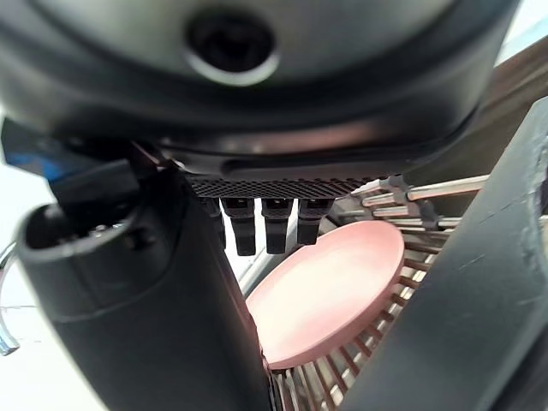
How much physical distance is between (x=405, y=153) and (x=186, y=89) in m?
0.05

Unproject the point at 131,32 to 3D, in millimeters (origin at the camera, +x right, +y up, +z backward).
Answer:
(-22, 28, -40)

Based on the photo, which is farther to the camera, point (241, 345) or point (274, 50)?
point (241, 345)

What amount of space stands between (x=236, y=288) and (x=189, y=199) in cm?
2.7

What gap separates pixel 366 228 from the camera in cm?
29.8

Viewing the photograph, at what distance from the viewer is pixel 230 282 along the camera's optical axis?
0.07 meters

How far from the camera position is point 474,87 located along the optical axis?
0.05m

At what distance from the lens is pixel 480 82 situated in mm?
53

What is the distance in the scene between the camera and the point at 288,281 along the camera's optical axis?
34.3 centimetres

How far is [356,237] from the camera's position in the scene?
30.0 cm

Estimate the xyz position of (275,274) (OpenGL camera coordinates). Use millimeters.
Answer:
(2, -86, -376)

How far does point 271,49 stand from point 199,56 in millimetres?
12

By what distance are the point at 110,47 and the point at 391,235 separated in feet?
0.84

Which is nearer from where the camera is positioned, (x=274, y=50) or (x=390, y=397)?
(x=274, y=50)

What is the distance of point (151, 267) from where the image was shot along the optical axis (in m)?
0.05

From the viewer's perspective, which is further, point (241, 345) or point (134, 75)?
point (241, 345)

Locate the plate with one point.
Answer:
(333, 290)

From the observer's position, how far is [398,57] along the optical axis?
1.78 inches
